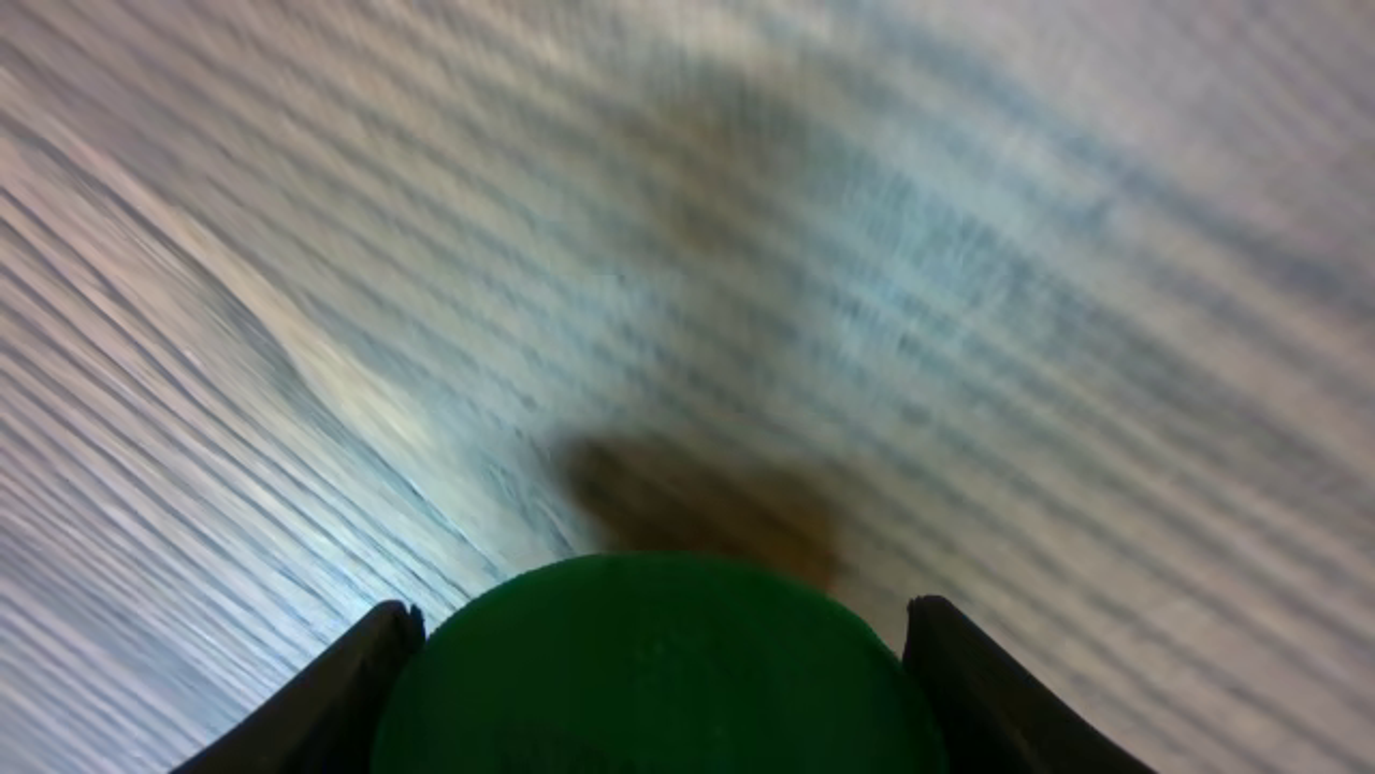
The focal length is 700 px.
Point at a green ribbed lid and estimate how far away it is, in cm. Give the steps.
Location: (632, 663)
Endpoints: (413, 664), (899, 664)
Size in pixels = 899 - 413 = 486 px
Actual size ≈ 5.9 cm
Distance from the camera = focal length * actual size / size in pixels = 700 * 5.9 / 486 = 8.5 cm
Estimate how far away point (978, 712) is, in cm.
7.1
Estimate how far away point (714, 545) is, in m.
0.127
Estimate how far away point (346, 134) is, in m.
0.118
